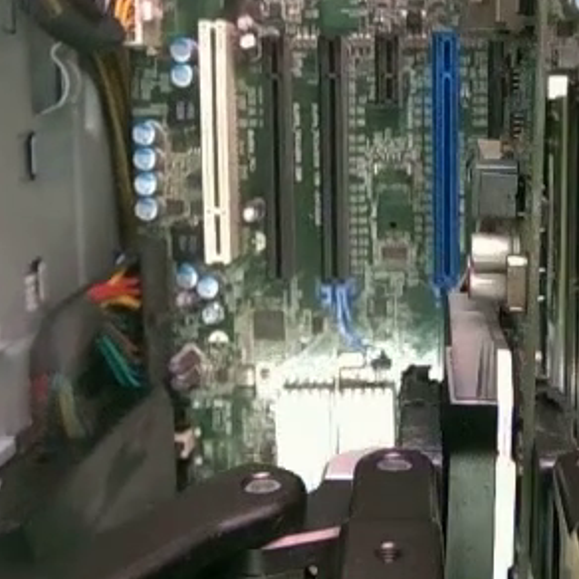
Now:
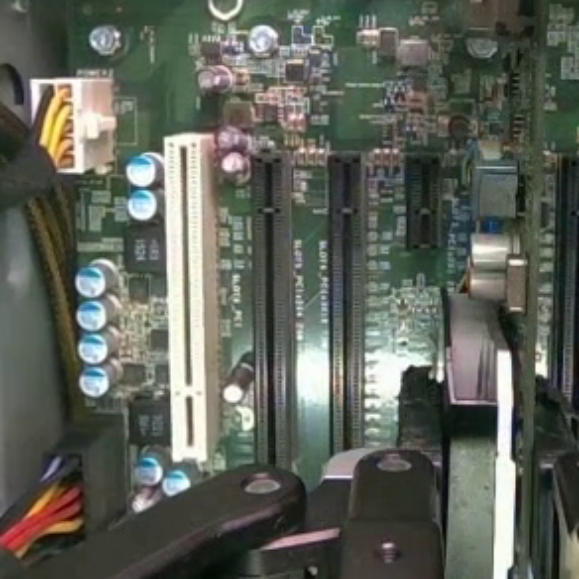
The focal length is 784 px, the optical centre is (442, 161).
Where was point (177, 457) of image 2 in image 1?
[209, 261]
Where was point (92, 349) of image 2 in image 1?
[144, 185]
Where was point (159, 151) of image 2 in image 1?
[194, 36]
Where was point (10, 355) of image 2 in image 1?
[88, 180]
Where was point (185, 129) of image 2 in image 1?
[213, 18]
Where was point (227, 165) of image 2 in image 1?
[243, 43]
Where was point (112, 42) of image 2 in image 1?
out of view
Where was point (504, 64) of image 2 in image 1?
out of view
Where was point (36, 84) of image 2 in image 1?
out of view
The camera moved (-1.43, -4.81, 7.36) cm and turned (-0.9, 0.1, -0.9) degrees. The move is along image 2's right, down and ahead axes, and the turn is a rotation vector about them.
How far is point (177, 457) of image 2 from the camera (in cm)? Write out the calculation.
Same point in image 1: (209, 261)
Lens distortion: small
Corrected for the turn = (209, 261) rotated by (0.9, -0.1, 0.9) degrees = (206, 245)
Shift in y = 245 - 457 = -212 px
Pixels from centre = 245 - 161 = 84 px
Depth = (focal length · move down - pixels from centre · move ahead) / shift = (784 · (-4.81) - 84 · 7.36) / (-212) = (-3771.04 - 618.24) / (-212) = -4389.28 / (-212) = 20.7 cm
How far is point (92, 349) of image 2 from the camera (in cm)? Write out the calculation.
Same point in image 1: (144, 185)
Lens distortion: small
Corrected for the turn = (144, 185) rotated by (0.9, -0.1, 0.9) degrees = (142, 168)
Shift in y = 168 - 349 = -181 px
Pixels from centre = 168 - 161 = 7 px
Depth = (focal length · move down - pixels from centre · move ahead) / shift = (784 · (-4.81) - 7 · 7.36) / (-181) = (-3771.04 - 51.52) / (-181) = -3822.56 / (-181) = 21.1 cm
